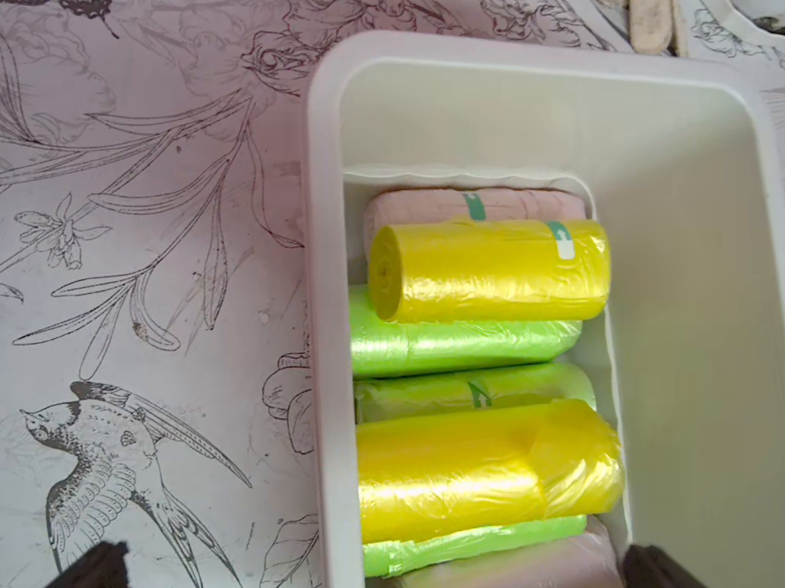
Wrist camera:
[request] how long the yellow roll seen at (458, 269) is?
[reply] 13 cm.
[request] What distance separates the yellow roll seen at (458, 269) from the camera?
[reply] 25 cm.
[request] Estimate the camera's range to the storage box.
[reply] 26 cm.
